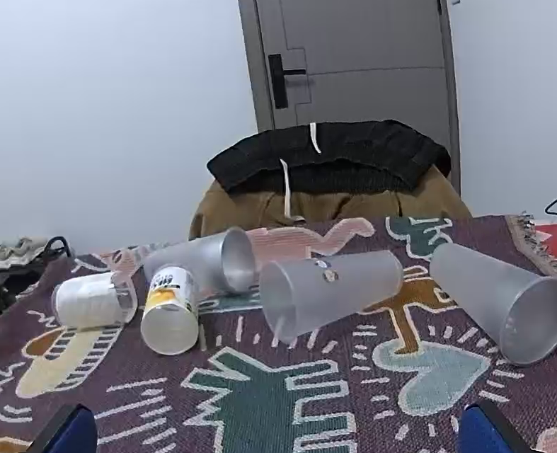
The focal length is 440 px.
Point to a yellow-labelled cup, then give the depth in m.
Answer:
(170,308), 0.437 m

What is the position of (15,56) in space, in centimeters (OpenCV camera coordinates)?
(-124.0, -85.7, 170.8)

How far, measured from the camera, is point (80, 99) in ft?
5.89

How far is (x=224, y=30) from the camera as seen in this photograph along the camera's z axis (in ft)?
5.65

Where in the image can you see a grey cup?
[210,258]

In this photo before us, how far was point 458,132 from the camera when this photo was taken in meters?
1.83

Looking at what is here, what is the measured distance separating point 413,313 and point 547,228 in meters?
0.35

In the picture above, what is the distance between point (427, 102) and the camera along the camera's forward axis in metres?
1.81

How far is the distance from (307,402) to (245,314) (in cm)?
18.1

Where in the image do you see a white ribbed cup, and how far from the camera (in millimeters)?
(91,299), 508 millimeters

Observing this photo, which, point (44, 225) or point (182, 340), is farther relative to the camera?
point (44, 225)

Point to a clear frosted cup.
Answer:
(330, 289)

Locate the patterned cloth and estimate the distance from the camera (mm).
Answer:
(270, 431), 324 mm

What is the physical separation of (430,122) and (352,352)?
165.6 cm

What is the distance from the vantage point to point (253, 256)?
60.7 centimetres

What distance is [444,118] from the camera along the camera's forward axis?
1.83m

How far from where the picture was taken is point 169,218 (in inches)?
78.03

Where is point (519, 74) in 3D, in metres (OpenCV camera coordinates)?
(0.771, -0.515, 1.205)

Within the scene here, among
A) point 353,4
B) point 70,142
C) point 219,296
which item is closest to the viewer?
point 219,296

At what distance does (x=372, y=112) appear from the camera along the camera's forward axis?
182.9 cm

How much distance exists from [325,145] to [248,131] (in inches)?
40.53

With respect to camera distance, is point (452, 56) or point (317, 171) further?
point (452, 56)

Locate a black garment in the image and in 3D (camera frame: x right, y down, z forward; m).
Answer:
(327, 163), at (0.099, -0.130, 0.880)
